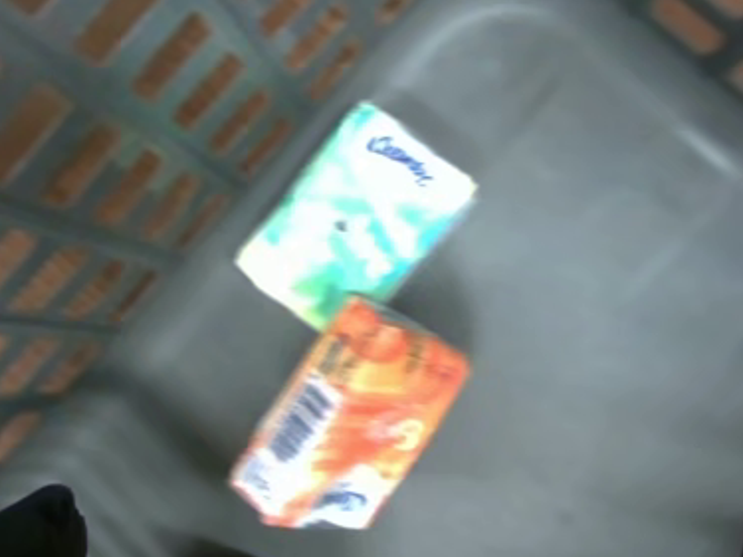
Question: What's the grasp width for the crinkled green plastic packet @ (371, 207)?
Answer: 51 millimetres

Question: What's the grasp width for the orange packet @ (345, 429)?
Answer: 77 millimetres

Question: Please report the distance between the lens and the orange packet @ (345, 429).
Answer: 200 millimetres

